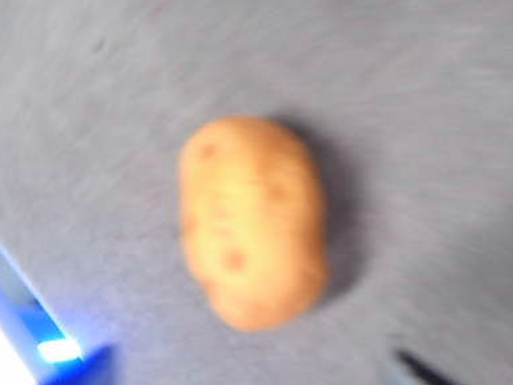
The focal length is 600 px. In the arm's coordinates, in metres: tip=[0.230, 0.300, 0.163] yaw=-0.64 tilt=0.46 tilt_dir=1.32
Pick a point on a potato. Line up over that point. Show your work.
Potato: at (249, 175)
Where the gripper would land: (315, 313)
Offset right in the picture ≈ -0.024 m
Offset up in the picture ≈ 0.058 m
Picture right, in the arm's axes = (cos(yaw), sin(yaw)) = (cos(-0.64), sin(-0.64)) = (0.802, -0.597)
Picture up, in the arm's axes = (-sin(yaw), cos(yaw)) = (0.597, 0.802)
Move = offset right * picture right + offset up * picture up = -0.024 * (0.802, -0.597) + 0.058 * (0.597, 0.802) = (0.015, 0.061) m
Goal = tip + move = (0.230, 0.300) + (0.015, 0.061) = (0.245, 0.361) m
Distance to move = sqrt(0.015^2 + 0.061^2) = 0.063 m
Lined up to begin with (within 0.02 m)? 0.063 >= 0.02, so no
